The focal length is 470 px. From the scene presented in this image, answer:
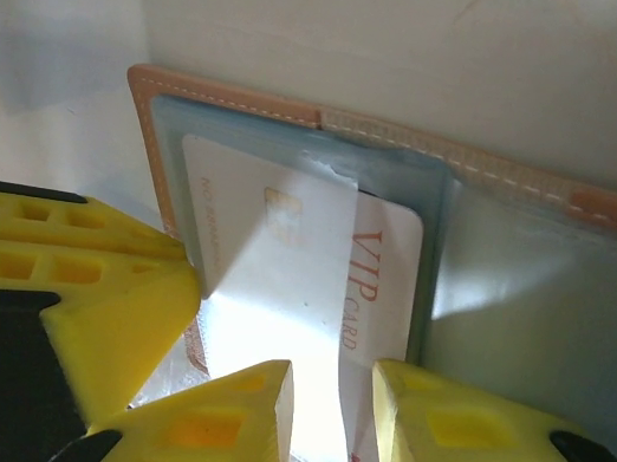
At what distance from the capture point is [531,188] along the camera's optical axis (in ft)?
0.202

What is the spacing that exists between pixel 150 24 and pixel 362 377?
9.1 cm

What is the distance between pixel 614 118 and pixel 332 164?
41 millimetres

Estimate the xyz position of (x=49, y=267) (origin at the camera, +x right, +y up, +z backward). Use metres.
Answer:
(-0.056, -0.008, -0.103)

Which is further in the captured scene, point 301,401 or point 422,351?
point 301,401

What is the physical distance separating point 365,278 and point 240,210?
0.032m

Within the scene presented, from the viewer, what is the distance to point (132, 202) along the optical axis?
15.6cm

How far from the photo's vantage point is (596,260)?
0.059 meters

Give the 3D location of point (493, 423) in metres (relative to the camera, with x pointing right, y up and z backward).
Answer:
(0.028, -0.029, -0.069)

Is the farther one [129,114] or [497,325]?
[129,114]

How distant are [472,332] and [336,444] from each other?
57 mm

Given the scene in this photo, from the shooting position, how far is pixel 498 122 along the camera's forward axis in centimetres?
6.3

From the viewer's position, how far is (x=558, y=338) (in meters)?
0.067

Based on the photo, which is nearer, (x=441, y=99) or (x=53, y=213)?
(x=441, y=99)

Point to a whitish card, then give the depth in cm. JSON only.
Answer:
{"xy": [261, 287], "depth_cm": 10.6}

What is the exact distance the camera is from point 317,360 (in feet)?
0.345

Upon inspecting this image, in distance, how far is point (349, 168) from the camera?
77mm

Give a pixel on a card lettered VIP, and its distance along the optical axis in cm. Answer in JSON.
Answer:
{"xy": [385, 252], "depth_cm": 7.9}

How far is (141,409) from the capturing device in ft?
0.238
